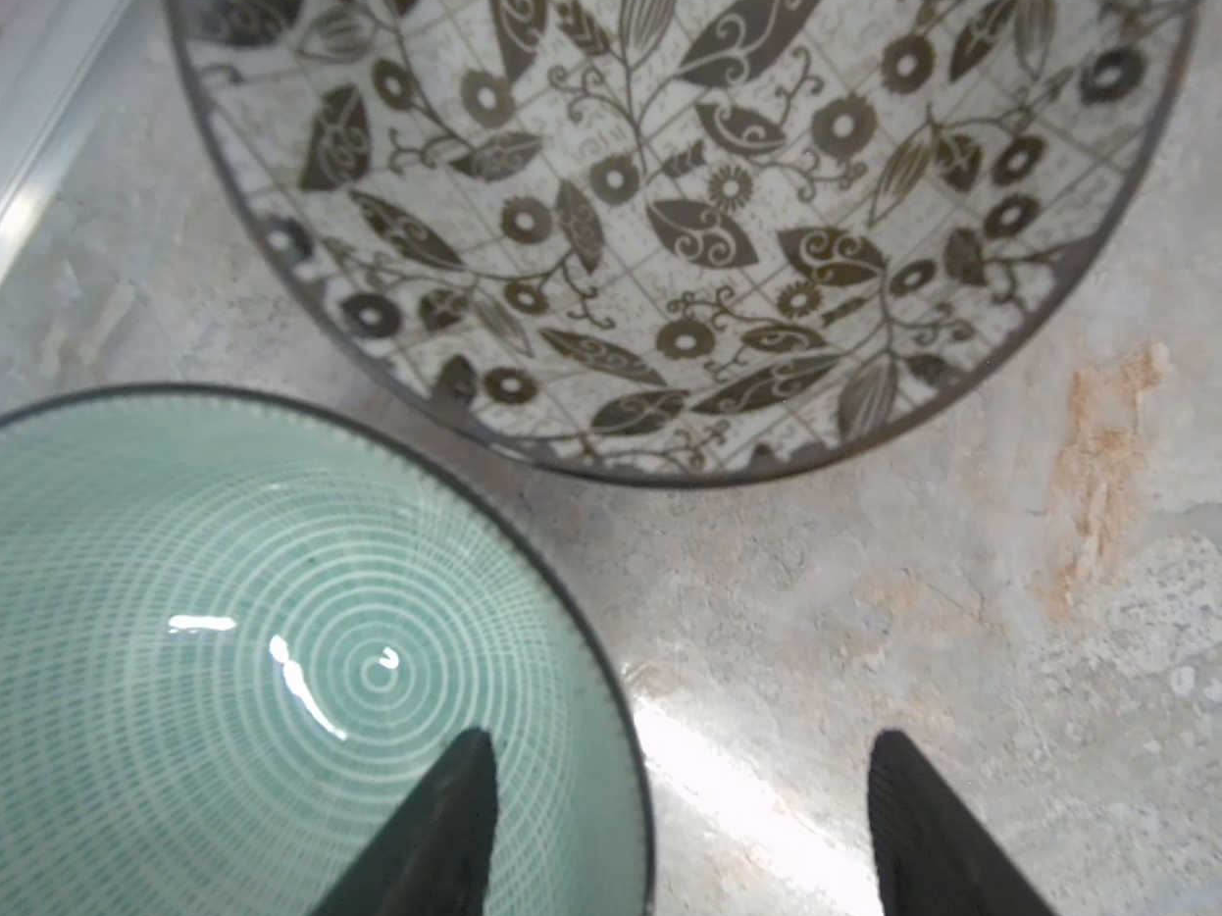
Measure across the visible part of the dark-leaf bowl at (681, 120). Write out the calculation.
Physical size ~ 10.9 cm
Edges: (202, 134), (1159, 134)
Size in the image = 1159 - 202 = 957 px
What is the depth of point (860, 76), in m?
0.11
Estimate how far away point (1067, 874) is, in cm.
14.8
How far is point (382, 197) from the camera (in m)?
0.09
